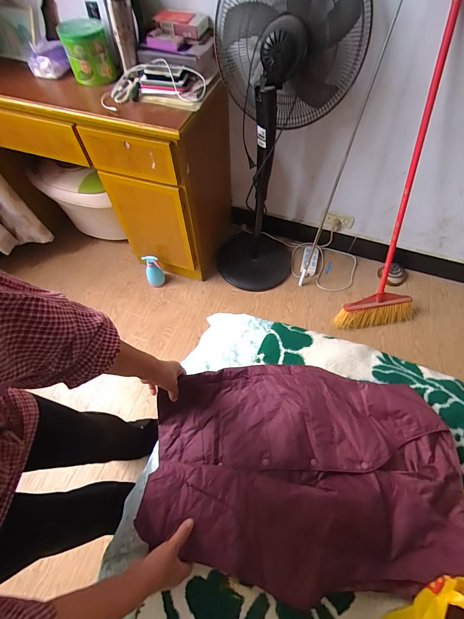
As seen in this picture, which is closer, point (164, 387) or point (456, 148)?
point (164, 387)

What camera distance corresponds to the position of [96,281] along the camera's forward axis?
1559 mm

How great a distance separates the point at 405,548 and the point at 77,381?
63.2 cm

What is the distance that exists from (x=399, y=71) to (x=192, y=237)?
33.97 inches

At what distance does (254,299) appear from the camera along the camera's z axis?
4.777 ft

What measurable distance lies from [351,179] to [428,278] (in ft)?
2.290

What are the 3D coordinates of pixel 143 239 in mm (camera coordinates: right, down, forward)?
(-400, -317, 1348)

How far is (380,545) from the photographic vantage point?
505mm

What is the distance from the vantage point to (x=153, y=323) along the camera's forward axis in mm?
1362

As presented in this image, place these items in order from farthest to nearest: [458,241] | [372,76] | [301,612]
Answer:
[458,241] → [372,76] → [301,612]

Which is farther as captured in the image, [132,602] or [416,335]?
[416,335]

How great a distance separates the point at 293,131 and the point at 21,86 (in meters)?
0.971

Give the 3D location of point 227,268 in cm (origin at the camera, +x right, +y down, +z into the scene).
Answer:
(-2.2, -21.1, 152.0)

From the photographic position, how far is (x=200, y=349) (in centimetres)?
81.8

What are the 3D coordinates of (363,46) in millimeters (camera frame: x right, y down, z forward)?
(382, -764, 840)

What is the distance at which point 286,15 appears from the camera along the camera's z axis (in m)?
0.813

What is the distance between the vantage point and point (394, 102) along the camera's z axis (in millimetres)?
959

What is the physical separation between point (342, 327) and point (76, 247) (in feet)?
4.742

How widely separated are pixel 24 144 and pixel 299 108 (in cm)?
97.6

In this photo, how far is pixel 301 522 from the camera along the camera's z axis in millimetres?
501

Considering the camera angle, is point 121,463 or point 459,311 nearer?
point 121,463

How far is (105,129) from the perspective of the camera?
921 millimetres

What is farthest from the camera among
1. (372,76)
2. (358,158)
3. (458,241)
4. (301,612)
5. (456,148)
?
(458,241)
